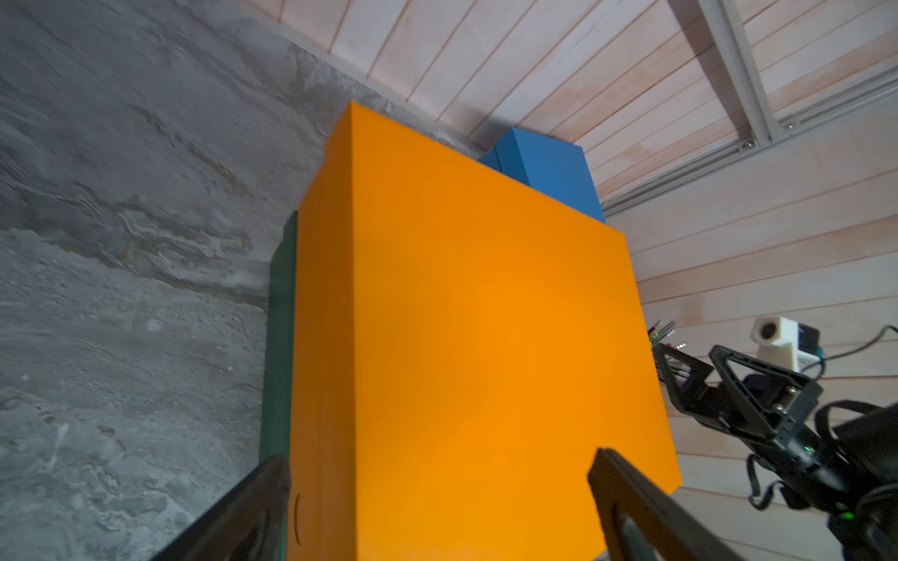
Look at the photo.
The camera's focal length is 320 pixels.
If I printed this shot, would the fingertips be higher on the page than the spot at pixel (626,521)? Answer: yes
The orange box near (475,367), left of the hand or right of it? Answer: right
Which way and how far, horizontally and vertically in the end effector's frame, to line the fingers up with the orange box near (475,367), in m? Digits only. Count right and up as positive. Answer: (0.019, -0.032)
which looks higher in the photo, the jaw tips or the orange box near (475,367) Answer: the orange box near (475,367)
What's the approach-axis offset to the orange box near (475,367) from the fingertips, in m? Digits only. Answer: 0.079
